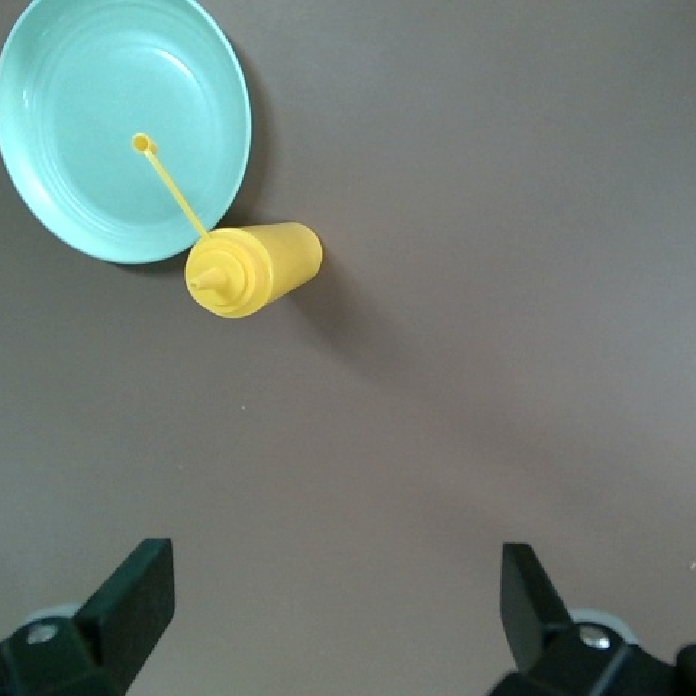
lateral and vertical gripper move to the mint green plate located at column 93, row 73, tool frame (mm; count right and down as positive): -199, -235
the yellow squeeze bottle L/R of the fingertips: left
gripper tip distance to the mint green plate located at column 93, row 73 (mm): 416
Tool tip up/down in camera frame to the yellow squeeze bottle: up
